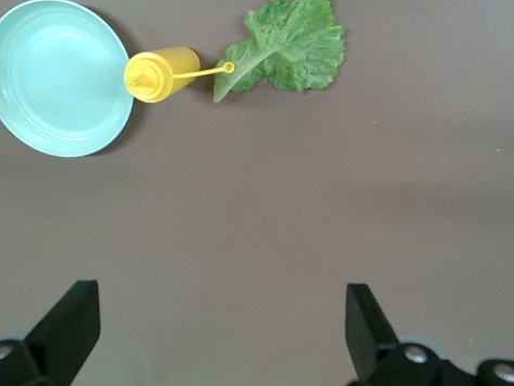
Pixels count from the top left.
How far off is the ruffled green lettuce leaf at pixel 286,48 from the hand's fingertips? Estimated at 37 centimeters.
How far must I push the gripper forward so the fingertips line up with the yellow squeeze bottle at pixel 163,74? Around 23 centimeters to go.
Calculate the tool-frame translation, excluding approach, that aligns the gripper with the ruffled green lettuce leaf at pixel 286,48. Move 5 centimeters to the right and 13 centimeters up.
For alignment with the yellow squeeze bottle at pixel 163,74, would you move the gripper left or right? Easy: left.
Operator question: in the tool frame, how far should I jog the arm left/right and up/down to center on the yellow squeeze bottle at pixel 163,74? To line the gripper up with the yellow squeeze bottle at pixel 163,74 in its own frame, it should move 7 centimeters to the left and 9 centimeters up.
